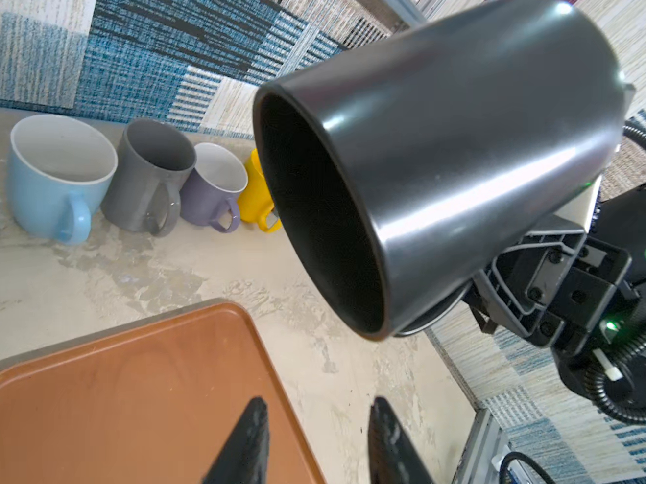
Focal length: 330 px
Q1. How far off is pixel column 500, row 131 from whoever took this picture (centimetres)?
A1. 8.9

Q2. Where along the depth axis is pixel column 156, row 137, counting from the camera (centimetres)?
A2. 40.2

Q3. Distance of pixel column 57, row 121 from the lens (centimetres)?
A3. 32.0

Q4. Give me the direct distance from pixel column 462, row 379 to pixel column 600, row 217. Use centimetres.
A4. 61.8

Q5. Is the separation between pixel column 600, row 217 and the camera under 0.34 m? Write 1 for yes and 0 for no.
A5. 1

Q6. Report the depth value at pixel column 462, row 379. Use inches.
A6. 30.1

